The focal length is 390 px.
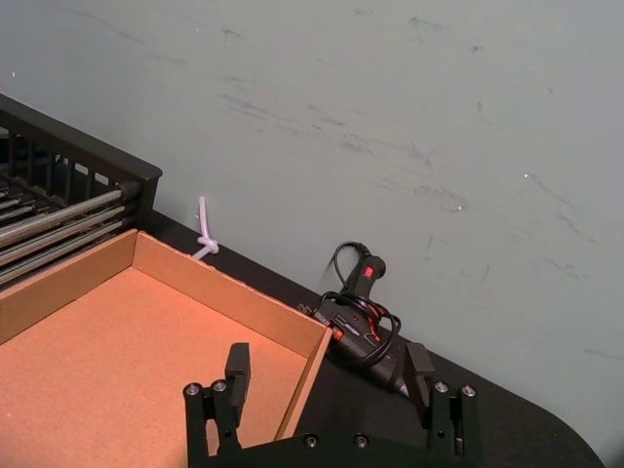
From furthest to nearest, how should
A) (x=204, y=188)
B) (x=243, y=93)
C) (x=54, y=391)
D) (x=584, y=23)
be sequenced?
(x=204, y=188), (x=243, y=93), (x=584, y=23), (x=54, y=391)

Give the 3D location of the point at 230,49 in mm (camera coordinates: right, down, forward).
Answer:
(-83, -188, 377)

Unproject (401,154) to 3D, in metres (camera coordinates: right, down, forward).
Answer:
(0.082, -0.081, 0.363)

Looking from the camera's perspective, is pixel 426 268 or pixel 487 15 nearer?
pixel 487 15

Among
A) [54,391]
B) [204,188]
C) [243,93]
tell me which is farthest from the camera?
[204,188]

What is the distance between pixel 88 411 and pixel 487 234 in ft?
1.14

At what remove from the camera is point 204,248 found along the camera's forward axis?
0.41 metres

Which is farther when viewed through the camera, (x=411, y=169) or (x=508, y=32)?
(x=411, y=169)

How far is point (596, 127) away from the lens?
310mm

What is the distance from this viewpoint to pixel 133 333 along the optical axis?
293 millimetres

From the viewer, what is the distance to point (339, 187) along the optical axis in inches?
15.42

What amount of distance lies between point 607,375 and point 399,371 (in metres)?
0.22

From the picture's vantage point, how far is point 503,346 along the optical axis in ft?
1.31

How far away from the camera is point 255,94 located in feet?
1.26

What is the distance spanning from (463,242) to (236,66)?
284 millimetres

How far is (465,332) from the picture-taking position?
0.41 m

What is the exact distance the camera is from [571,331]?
14.72 inches

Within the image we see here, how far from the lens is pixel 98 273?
0.32 metres

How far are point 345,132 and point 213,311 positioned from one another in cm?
21.0

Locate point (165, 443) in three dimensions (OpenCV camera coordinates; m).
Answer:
(-0.091, 0.124, 0.232)

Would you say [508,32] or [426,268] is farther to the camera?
[426,268]

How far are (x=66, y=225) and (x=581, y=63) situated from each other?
1.355ft

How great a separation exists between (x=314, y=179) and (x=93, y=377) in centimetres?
25.7
